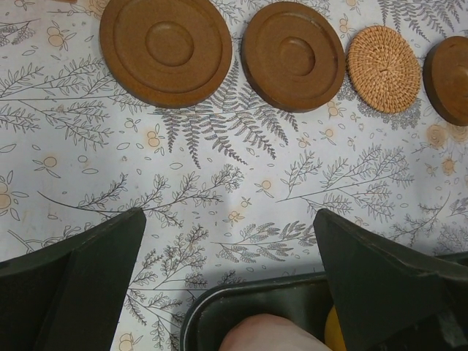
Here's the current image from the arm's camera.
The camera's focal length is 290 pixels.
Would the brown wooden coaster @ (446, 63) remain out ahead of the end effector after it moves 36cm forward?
no

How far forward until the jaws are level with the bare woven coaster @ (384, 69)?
About 21.0cm.

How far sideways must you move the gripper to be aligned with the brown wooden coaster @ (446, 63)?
25.4cm to the right.

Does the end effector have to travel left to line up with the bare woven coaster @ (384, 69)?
no

